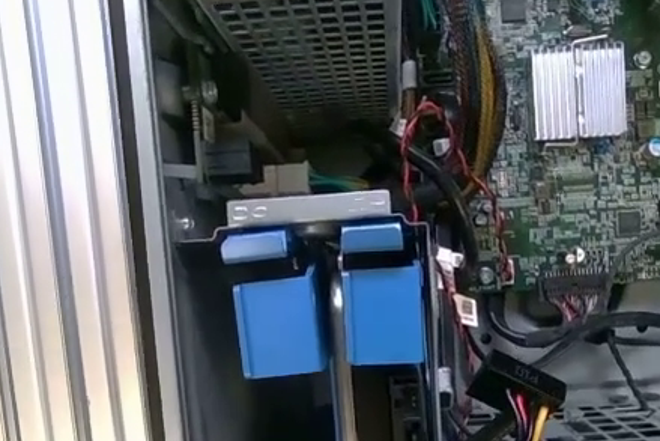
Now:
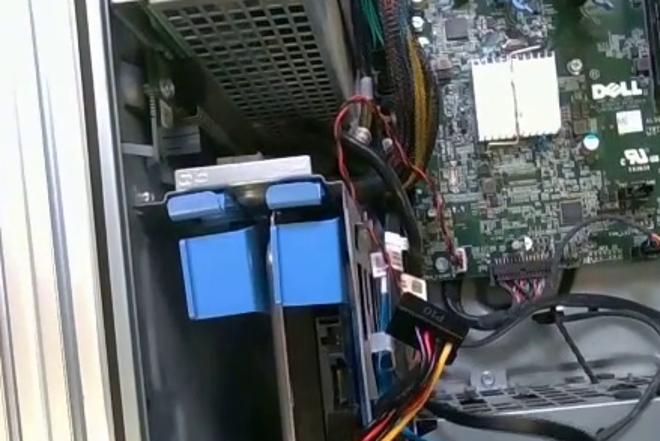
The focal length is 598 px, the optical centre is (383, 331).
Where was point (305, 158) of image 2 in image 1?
[384, 193]
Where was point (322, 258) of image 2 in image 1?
[401, 311]
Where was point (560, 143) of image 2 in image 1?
[621, 146]
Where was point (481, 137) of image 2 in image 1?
[538, 136]
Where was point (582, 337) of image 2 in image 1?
[630, 356]
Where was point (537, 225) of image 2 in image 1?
[591, 235]
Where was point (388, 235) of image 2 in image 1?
[441, 251]
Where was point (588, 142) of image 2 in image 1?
[654, 146]
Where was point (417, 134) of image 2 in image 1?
[480, 140]
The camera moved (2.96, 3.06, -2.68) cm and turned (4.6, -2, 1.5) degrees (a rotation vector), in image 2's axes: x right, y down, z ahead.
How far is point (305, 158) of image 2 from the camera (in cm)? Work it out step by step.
In image 1: (384, 193)
Lens distortion: small
Without the rotation = (384, 193) rotated by (-4.6, 2, -1.5) degrees = (402, 242)
Parallax in x = 402 - 305 = 97 px
Pixels from centre = 402 - 383 = 19 px
Depth = (focal length * move right - pixels from centre * move ahead) / parallax = (598 * 2.96 - 19 * (-2.68)) / 97 = (1770.08 - (-50.92)) / 97 = 1821 / 97 = 18.8 cm
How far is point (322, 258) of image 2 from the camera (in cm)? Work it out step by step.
In image 1: (401, 311)
Lens distortion: small
Without the rotation = (401, 311) rotated by (-4.6, 2, -1.5) degrees = (422, 358)
Parallax in x = 422 - 322 = 100 px
Pixels from centre = 422 - 383 = 39 px
Depth = (focal length * move right - pixels from centre * move ahead) / parallax = (598 * 2.96 - 39 * (-2.68)) / 100 = (1770.08 - (-104.52)) / 100 = 1874.6 / 100 = 18.7 cm
